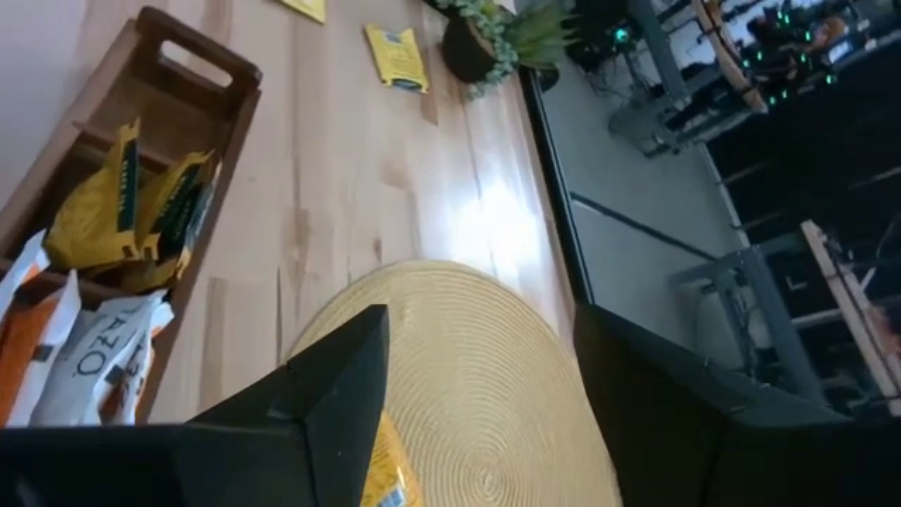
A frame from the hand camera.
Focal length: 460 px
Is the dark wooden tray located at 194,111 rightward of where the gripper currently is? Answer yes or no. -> no
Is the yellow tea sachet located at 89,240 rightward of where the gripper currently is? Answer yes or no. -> no
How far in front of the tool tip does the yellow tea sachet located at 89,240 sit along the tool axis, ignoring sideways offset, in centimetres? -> 9.2 centimetres
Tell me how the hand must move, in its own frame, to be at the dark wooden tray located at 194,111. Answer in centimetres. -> 18.4 centimetres to the left; 3.6 centimetres up; 23.0 centimetres forward
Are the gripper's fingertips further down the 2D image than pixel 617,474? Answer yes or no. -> no
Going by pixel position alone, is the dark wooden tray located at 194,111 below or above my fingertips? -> above
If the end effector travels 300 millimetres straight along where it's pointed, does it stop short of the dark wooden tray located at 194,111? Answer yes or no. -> no
